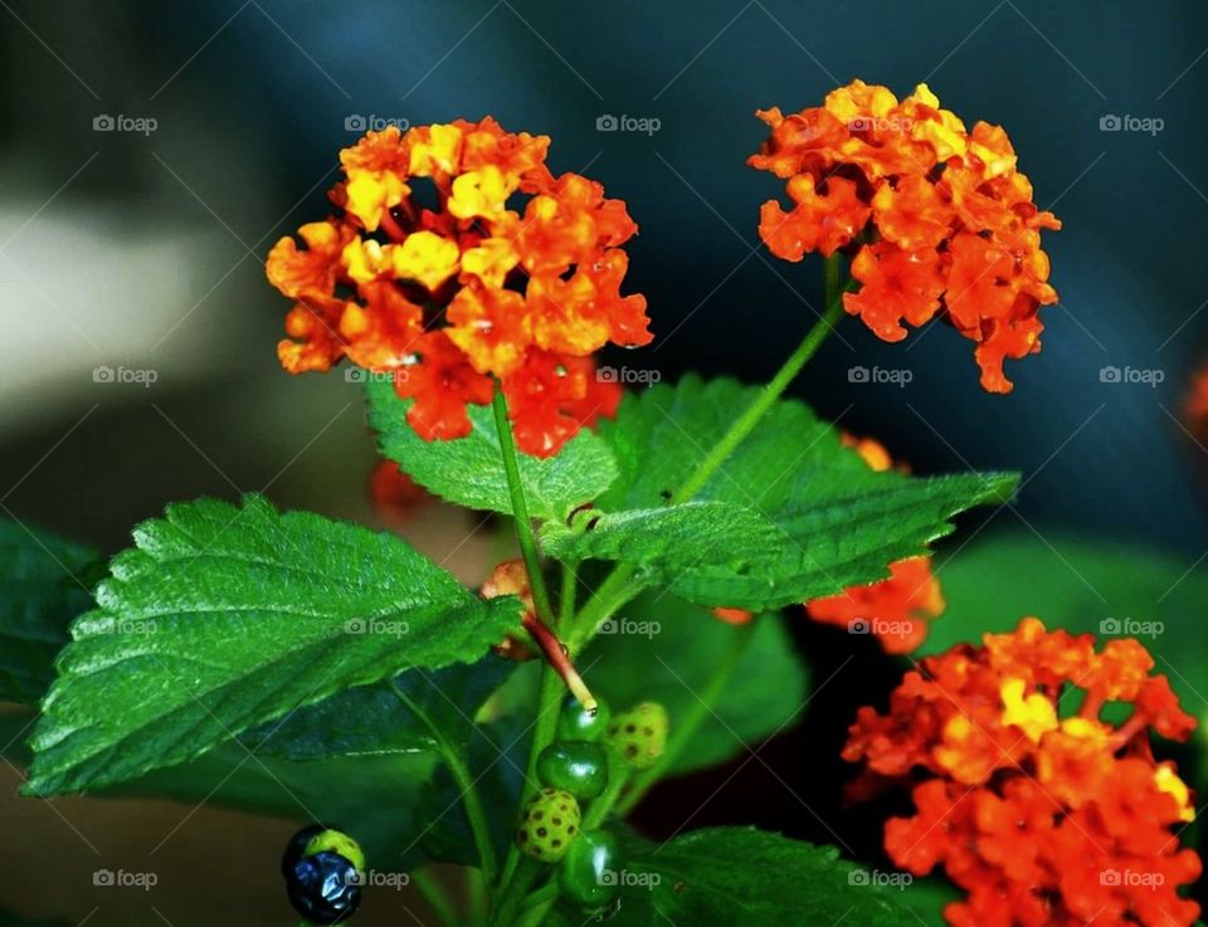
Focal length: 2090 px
Straight-line distance, the plant stem at [717, 455] to the green leaf at [242, 635] (inches)? Round it. Number only.
2
How far from the green berry at [549, 825] is the point at [222, 789] (inches)? Round it. Number only.
2
At what distance from the camera does the point at [126, 577] appear (inches)? Round it. Number only.
8
which is deeper the point at [222, 789] or the green berry at [549, 825]
point at [222, 789]
